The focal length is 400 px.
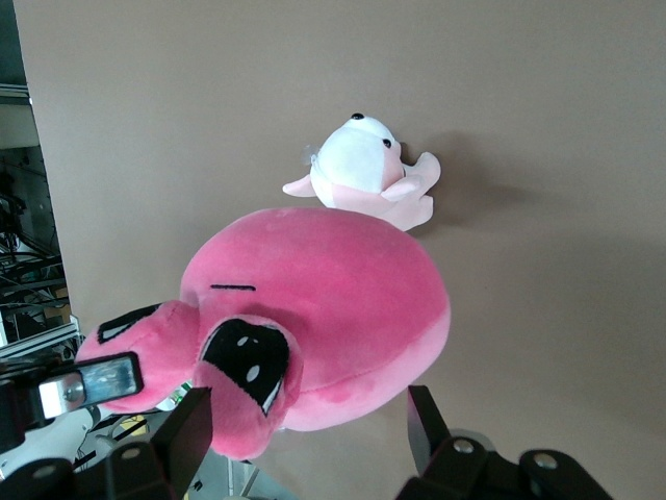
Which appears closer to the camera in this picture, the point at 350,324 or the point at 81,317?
the point at 350,324

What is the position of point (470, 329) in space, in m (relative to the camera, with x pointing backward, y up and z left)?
(-0.563, -0.109, -0.190)

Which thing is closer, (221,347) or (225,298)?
(221,347)

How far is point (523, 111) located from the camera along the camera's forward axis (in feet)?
1.507

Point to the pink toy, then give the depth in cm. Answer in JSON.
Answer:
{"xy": [333, 302], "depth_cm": 22.4}

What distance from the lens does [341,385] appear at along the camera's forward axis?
0.218 meters

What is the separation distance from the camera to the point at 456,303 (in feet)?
1.863

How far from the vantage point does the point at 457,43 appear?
48.3 centimetres

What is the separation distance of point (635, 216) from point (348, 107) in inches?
15.16

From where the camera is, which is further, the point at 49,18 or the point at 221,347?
the point at 49,18

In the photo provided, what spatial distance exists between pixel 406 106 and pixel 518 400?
1.401ft

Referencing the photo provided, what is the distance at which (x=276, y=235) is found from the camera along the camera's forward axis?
0.243m

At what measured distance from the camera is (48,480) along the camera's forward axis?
97 mm

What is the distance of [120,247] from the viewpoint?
44.34 inches

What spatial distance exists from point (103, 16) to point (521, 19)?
90.9 cm

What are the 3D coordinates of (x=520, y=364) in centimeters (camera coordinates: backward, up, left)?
(-53.2, -14.9, -24.6)

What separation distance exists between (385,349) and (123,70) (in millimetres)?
972

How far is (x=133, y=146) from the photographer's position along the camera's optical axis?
37.77 inches
